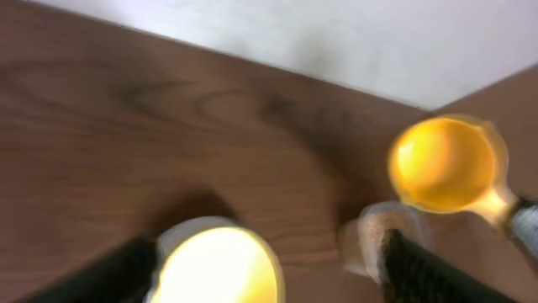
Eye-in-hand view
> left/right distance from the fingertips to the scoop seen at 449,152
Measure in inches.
right by 5 inches
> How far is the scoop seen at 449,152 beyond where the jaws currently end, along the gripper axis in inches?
4 inches
